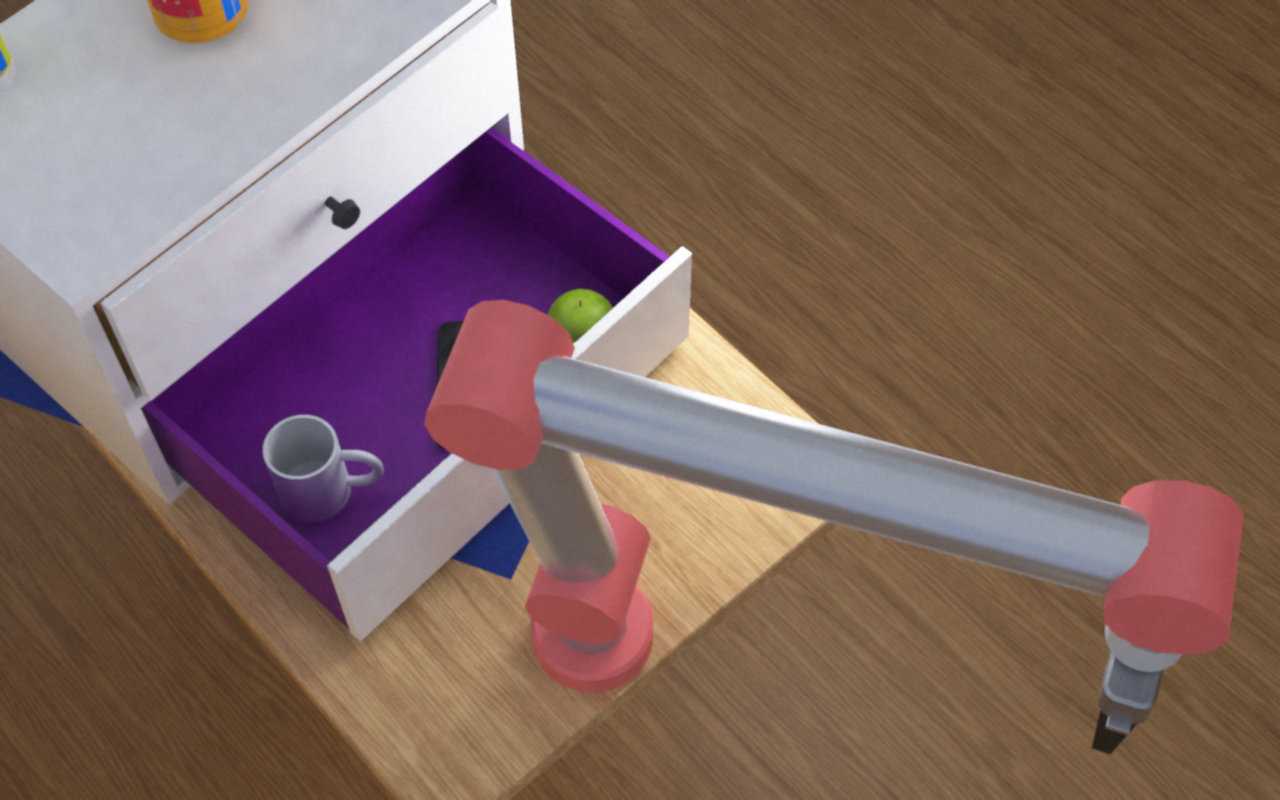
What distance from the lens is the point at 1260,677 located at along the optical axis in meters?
2.23

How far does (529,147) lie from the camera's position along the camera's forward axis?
2.69m

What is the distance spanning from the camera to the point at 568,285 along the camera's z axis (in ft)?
5.82

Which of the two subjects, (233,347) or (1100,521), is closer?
(1100,521)

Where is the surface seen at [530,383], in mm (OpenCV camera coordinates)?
(-76, -11, 1221)

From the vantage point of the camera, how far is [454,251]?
1.80m

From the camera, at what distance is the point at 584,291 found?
5.573ft

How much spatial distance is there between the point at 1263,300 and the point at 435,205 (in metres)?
1.33

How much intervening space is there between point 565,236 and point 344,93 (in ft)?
1.09

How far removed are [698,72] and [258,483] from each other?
1343mm

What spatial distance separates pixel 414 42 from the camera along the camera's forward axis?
5.023 ft

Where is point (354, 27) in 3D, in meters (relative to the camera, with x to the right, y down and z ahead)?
(-0.250, -0.327, 1.541)

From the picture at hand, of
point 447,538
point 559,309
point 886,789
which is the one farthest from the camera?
point 886,789

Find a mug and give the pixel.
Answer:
[306,455]

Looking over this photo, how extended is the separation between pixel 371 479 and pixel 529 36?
1362 millimetres

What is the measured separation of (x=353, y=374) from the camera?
171.9cm

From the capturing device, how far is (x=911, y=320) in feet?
8.27

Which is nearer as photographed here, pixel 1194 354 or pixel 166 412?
pixel 166 412
